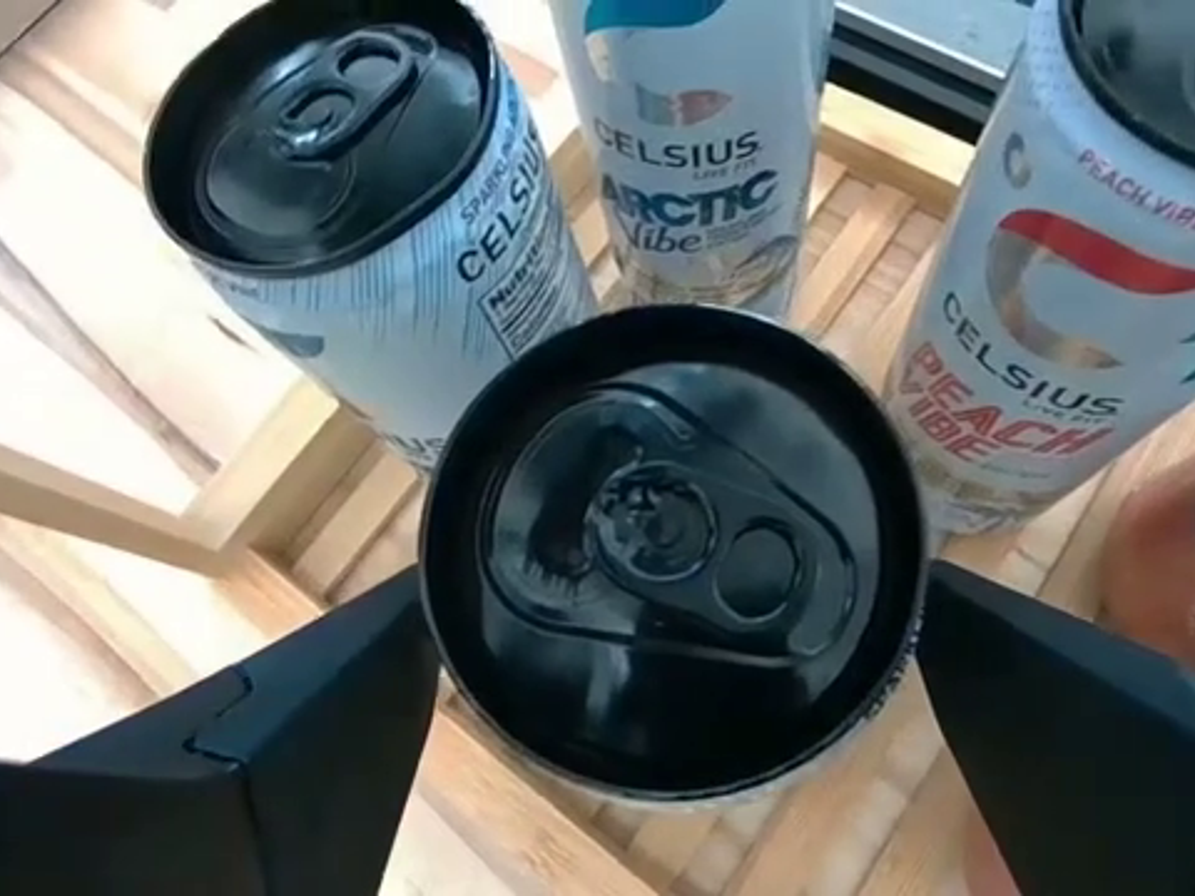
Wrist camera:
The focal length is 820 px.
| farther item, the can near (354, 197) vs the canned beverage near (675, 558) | The can |
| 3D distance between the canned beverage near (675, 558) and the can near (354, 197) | 6.9 centimeters |
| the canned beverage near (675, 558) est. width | 5.5 centimeters |
